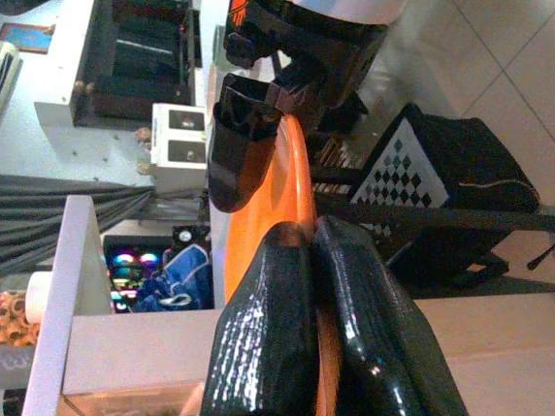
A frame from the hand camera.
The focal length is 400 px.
> which one closer to camera, pixel 187,278 or pixel 425,136?
Pixel 425,136
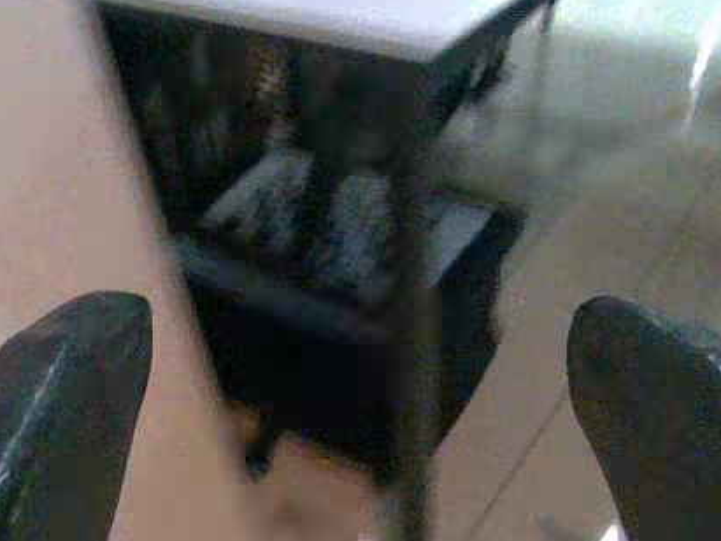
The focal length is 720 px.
> which one closer to camera, pixel 88,473 or pixel 402,57?
Pixel 88,473
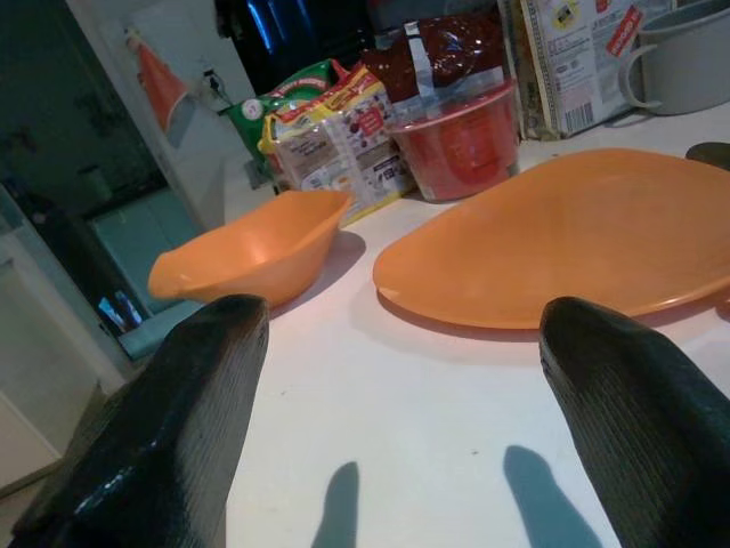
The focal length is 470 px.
> which one closer to camera, pixel 675,330 or pixel 400,333?
Pixel 675,330
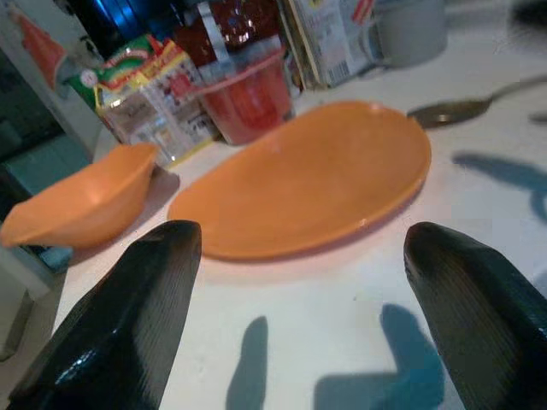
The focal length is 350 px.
> which one closer to camera, pixel 455,42 or pixel 326,255?
Pixel 326,255
